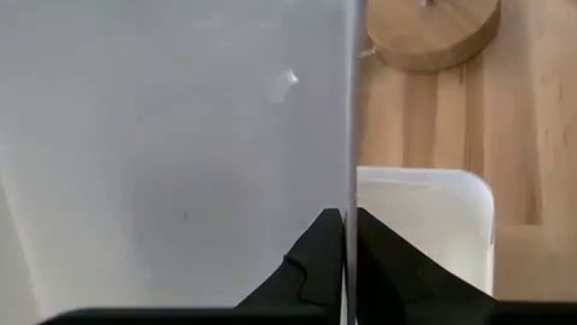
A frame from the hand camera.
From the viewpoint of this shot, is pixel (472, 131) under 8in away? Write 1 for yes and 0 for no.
0
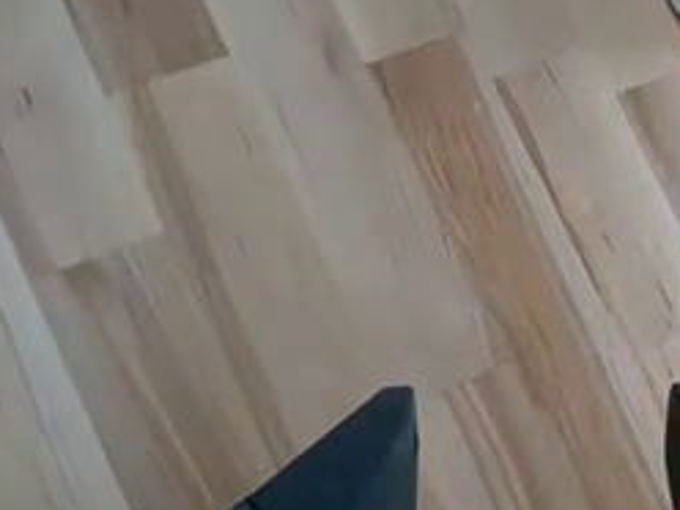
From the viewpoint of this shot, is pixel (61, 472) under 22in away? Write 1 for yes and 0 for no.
1
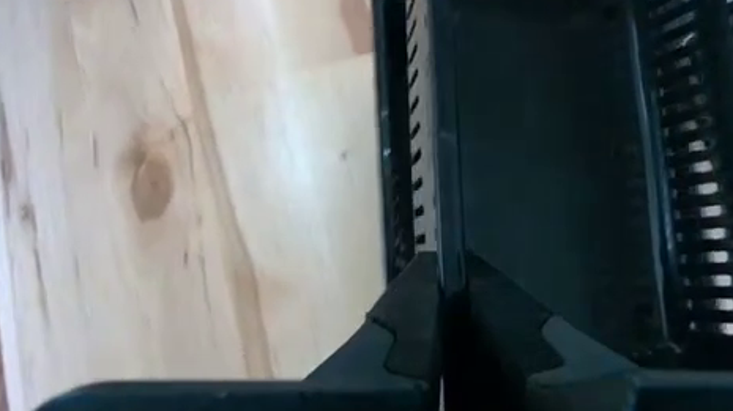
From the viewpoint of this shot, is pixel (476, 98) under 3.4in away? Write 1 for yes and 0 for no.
0
